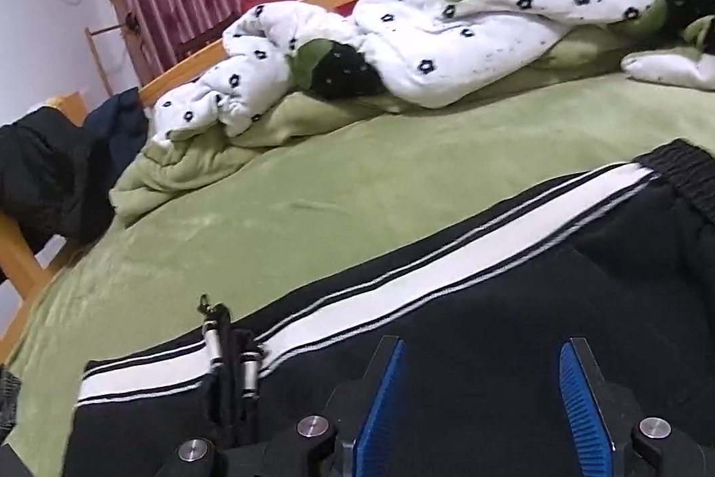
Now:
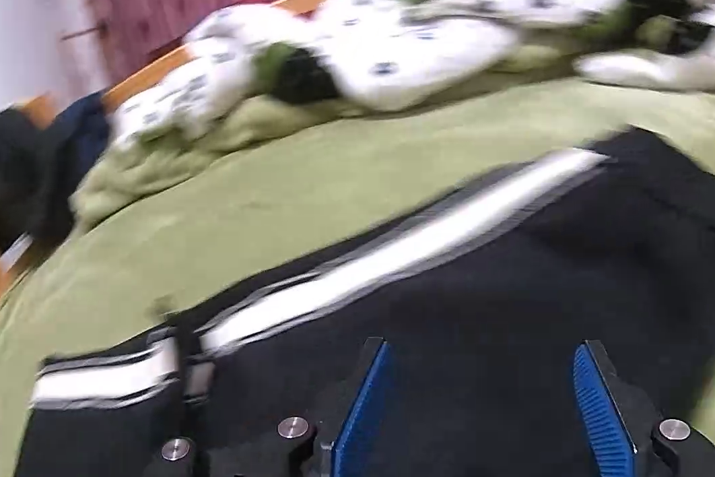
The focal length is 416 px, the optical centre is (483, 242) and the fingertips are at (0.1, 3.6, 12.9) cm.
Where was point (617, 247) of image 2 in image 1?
[661, 265]
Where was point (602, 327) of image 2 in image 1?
[643, 344]
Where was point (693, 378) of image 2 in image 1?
out of view
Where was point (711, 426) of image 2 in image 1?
out of view
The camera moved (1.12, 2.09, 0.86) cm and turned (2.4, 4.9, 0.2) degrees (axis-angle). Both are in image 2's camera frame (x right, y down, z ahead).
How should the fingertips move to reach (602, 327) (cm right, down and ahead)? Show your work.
Same point in image 1: (643, 344)
Lens distortion: too large to triangulate
Depth ≈ 19.9 cm
Right of the camera ≈ 5.9 cm
Down from the camera ≈ 4.2 cm
From the fingertips = (right, down, depth) - fingertips = (5.9, 4.2, 19.9) - (0.1, 3.6, 12.9) = (5.8, 0.6, 7.0) cm
Is that point where the fingertips would close? no
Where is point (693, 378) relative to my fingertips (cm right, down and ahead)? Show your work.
Same point in image 1: out of view, so can't triangulate
Depth ≈ 17.9 cm
Right of the camera ≈ 10.4 cm
Down from the camera ≈ 6.7 cm
From the fingertips = (right, down, depth) - fingertips = (10.4, 6.7, 17.9) - (0.1, 3.6, 12.9) = (10.3, 3.1, 5.0) cm
Is that point where the fingertips would close? no
